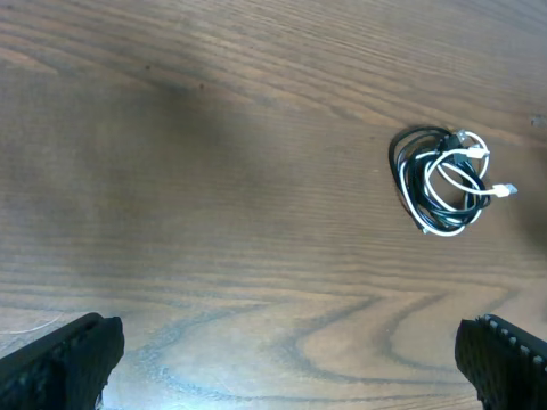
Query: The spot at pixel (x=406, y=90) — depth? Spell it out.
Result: Forty-one centimetres
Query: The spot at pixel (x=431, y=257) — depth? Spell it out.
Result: Thirty-eight centimetres
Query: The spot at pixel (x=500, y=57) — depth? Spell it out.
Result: Forty-nine centimetres
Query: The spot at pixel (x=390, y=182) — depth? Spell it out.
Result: Thirty-eight centimetres
